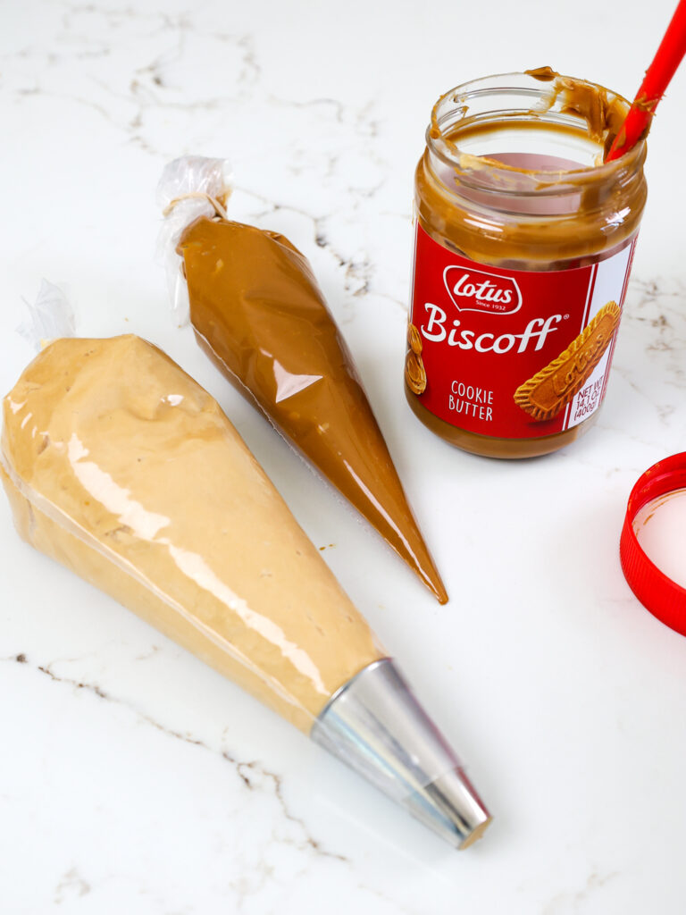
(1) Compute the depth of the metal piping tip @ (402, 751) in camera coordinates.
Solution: 45.6 cm.
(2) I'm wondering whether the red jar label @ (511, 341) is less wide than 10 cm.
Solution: Yes.
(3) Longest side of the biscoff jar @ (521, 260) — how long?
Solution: 13.3 cm.
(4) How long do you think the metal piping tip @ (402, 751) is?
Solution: 6.2 cm.
